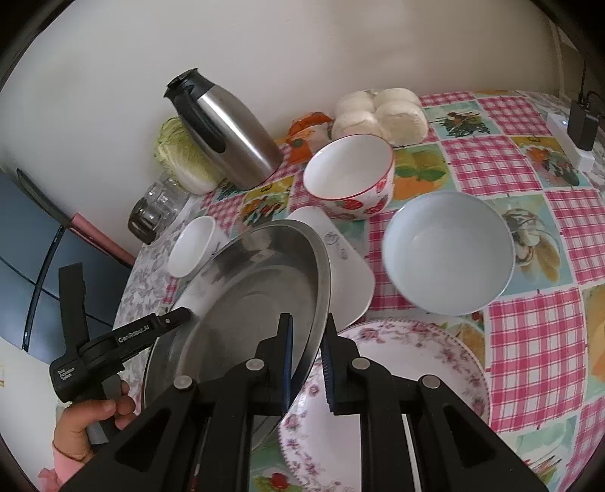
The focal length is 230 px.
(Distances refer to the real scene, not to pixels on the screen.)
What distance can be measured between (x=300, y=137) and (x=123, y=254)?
63.58 inches

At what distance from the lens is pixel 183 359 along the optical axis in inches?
8.25

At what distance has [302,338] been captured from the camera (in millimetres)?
142

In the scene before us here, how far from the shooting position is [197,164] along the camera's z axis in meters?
0.445

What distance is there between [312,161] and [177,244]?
0.267 metres

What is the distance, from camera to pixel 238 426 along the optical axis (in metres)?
0.050

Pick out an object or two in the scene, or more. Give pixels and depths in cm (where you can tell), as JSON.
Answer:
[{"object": "plain cream-painted wall", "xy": [303, 45]}, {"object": "floral plate", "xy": [397, 363], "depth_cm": 17.2}, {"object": "steel dish", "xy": [242, 299], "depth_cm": 21.6}, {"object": "dark blue-grey cabinet", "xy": [34, 235]}]

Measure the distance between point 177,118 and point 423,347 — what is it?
22.66 inches

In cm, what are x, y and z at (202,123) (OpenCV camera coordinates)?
(-15.0, -20.6, 28.3)

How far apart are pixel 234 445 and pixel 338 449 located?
0.567ft

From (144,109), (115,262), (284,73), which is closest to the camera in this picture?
(284,73)

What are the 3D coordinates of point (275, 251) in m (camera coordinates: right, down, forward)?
(-0.024, -0.007, 0.209)

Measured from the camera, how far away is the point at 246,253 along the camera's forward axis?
232 millimetres

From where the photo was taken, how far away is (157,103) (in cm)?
43.9

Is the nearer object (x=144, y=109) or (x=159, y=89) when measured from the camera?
(x=159, y=89)

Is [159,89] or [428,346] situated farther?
[159,89]

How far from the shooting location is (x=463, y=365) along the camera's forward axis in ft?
0.435

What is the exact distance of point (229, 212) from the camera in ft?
1.437
